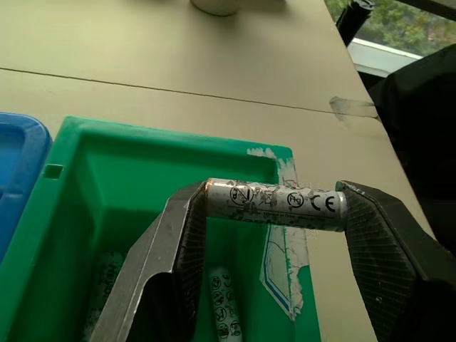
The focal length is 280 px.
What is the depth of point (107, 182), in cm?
15.2
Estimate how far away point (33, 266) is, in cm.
10.1
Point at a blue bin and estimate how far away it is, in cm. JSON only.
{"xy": [26, 142], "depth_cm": 14.4}
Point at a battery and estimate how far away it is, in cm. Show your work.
Location: (255, 202)
Opposite edges: (207, 196), (346, 211)
Apparent size = √((346 - 207)² + (211 - 196)²) = 140 px
True size ≈ 4.6 cm
Distance = focal length × true size / apparent size = 280 × 4.6 / 140 = 9.2 cm
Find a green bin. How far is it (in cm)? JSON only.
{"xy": [108, 178], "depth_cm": 15.0}
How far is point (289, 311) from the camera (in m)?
0.105
